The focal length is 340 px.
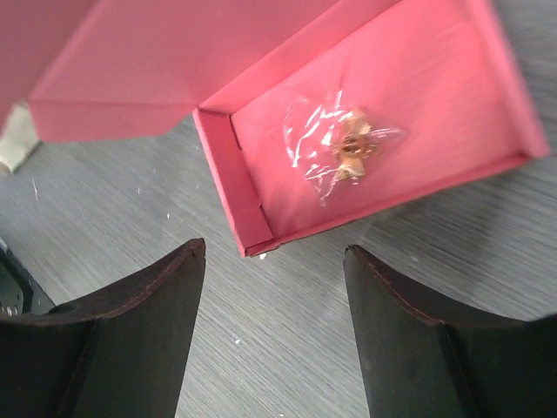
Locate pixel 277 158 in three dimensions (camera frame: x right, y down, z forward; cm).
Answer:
(-0.1, -2.6, 18.0)

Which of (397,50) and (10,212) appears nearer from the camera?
(397,50)

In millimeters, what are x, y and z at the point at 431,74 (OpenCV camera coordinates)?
(61, -54, 137)

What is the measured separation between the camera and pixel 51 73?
3.90 inches

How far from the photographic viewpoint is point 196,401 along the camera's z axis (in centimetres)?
24.1

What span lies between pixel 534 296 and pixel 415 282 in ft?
0.213

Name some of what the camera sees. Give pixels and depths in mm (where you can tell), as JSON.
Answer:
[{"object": "small clear packet", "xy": [344, 148]}, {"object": "tray", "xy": [409, 97], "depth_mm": 142}]

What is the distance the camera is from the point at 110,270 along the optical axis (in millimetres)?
281

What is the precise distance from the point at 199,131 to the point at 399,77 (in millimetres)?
98

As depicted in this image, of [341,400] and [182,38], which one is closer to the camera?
[182,38]

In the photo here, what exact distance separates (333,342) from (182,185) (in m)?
0.133

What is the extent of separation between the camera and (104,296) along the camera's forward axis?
84mm

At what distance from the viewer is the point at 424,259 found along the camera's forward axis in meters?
0.147

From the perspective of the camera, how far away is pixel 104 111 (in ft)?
0.427

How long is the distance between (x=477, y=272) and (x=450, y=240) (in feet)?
0.052

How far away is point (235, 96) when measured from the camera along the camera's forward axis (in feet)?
0.566

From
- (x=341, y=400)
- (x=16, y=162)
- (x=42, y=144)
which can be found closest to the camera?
(x=341, y=400)

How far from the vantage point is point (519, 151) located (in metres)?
0.125
